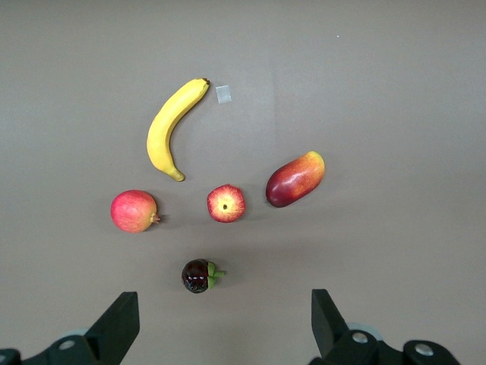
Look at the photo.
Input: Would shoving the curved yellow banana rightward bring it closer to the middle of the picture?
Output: yes
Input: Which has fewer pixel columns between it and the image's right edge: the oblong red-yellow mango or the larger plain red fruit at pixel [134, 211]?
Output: the oblong red-yellow mango
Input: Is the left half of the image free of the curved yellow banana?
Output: no
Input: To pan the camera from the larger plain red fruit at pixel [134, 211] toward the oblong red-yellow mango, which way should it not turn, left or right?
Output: left
